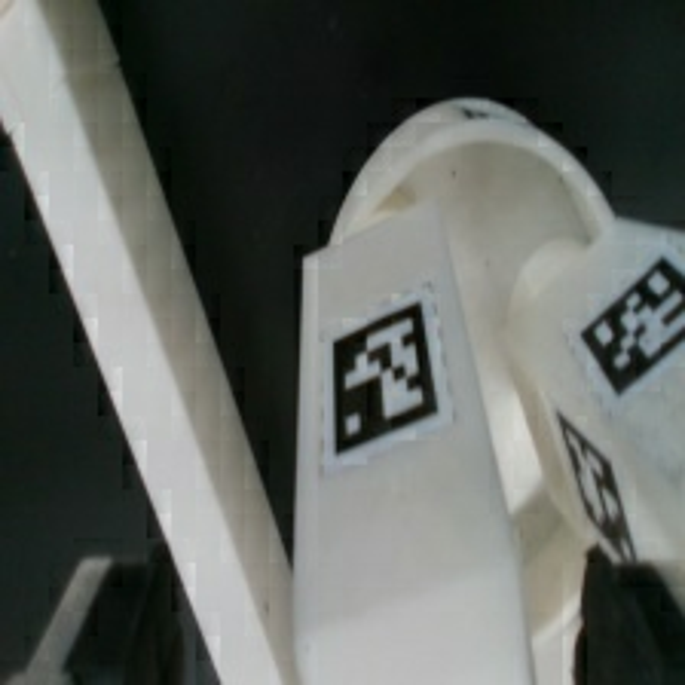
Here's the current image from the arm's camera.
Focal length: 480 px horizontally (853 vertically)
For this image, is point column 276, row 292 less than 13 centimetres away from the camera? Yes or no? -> No.
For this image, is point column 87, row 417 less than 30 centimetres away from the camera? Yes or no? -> Yes.
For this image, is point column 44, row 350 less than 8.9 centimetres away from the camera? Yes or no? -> No.
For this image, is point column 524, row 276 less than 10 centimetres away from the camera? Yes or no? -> No.
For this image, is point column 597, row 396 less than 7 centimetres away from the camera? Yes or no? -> No.
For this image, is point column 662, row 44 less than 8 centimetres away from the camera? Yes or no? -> No.
